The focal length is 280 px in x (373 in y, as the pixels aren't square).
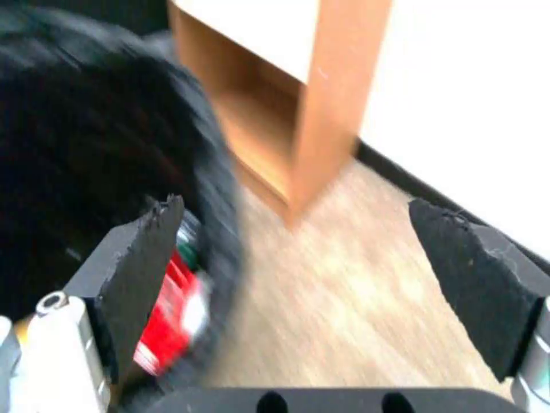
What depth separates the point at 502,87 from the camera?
561 mm

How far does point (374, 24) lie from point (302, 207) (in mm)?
337

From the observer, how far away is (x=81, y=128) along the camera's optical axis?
0.897ft

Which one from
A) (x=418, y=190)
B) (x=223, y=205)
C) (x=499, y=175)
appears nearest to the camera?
(x=223, y=205)

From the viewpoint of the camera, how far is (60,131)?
267mm

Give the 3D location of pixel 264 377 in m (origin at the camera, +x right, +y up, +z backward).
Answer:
(-0.018, -0.215, -0.469)

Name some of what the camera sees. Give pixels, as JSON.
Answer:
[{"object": "packet", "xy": [172, 315]}]

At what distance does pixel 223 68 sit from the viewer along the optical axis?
0.82 m

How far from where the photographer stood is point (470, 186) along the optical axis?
679 millimetres

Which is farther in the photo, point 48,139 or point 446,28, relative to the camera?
point 446,28

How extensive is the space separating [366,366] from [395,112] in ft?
1.59

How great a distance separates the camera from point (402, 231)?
0.70 m

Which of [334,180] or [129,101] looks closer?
[129,101]

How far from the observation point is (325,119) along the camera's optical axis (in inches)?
23.24

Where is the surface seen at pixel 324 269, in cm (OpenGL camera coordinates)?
(10.8, -10.2, -60.9)

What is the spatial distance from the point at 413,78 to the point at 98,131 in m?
0.66

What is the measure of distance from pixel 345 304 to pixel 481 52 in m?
0.47

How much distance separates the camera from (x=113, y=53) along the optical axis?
0.23m
